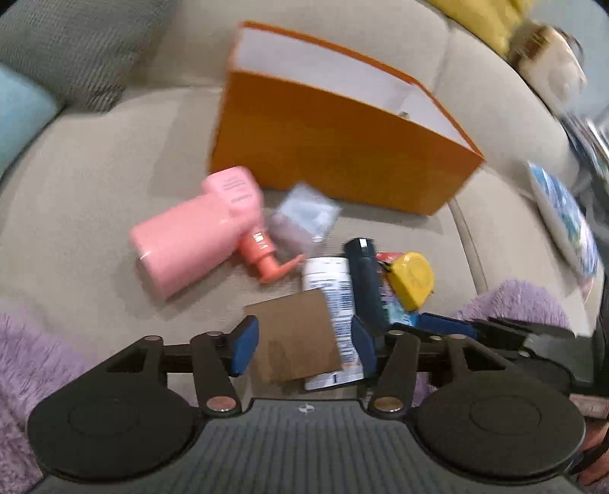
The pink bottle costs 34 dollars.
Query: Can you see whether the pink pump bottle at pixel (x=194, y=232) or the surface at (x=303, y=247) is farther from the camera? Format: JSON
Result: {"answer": "surface at (x=303, y=247)"}
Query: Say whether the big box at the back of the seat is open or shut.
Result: The box is open at the top.
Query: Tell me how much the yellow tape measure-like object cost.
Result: I can't tell what it cost from the photo.
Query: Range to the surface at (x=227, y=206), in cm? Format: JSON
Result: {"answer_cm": 21.0}
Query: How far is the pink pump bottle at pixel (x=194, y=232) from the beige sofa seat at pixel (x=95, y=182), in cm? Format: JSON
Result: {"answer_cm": 14.6}
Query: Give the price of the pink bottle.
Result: The pink bottle costs 34 dollars.
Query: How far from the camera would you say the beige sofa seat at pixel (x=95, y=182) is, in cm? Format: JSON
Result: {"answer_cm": 21.8}
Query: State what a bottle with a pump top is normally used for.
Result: It is normally used for dispensing a liquid such as soap or lotion.
